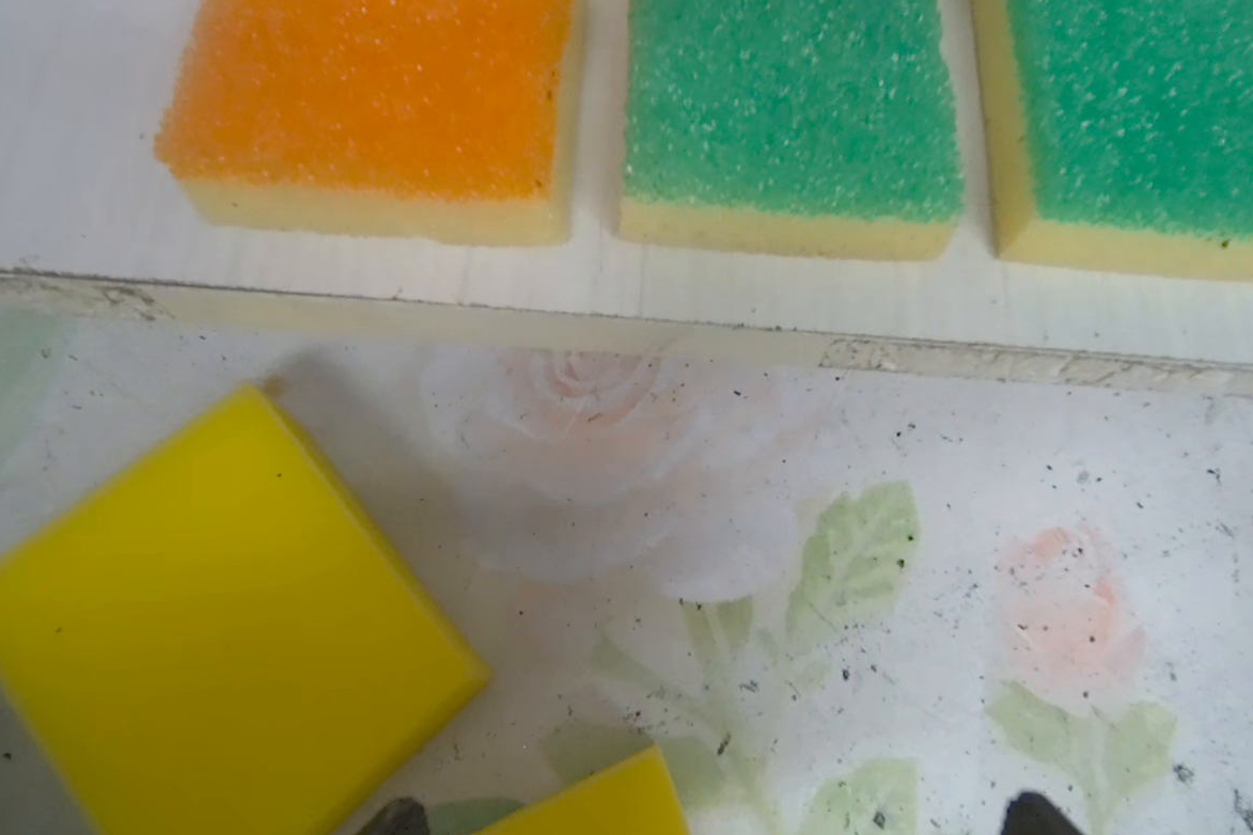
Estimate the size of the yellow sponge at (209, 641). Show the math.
Real size ≈ 8.6 cm
Edges: (102, 489), (338, 822)
Apparent size = √((338 − 102)² + (822 − 489)²) = 408 px
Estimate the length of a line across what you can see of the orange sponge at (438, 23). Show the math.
Real size ≈ 7.0 cm
Edges: (199, 9), (579, 32)
Apparent size = √((579 − 199)² + (32 − 9)²) = 381 px
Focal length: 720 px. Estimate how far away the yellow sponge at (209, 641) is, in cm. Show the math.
Depth = focal length × real size ÷ apparent size = 720 × 8.6 ÷ 408 = 15.2 cm
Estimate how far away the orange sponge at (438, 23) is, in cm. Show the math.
Depth = focal length × real size ÷ apparent size = 720 × 7.0 ÷ 381 = 13.2 cm
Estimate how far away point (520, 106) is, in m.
0.14
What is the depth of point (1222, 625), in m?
0.21
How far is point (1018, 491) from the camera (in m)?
0.22
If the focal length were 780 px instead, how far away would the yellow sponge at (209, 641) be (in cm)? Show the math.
Depth = focal length × real size ÷ apparent size = 780 × 8.6 ÷ 408 = 16.4 cm
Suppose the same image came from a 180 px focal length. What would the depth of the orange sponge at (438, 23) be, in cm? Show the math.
Depth = focal length × real size ÷ apparent size = 180 × 7.0 ÷ 381 = 3.3 cm
